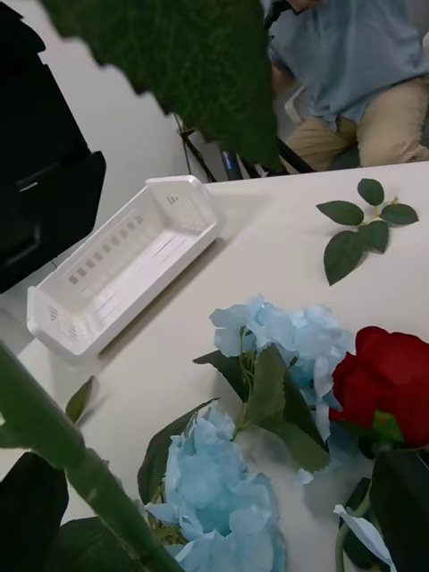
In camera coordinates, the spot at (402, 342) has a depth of 21 centimetres.
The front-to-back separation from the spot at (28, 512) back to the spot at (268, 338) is 18 centimetres.
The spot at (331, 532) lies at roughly 23 centimetres from the camera.
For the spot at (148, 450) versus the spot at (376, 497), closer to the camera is the spot at (376, 497).
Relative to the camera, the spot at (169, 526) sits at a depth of 22 centimetres.
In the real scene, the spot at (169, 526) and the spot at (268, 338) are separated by 14 centimetres, point to point.
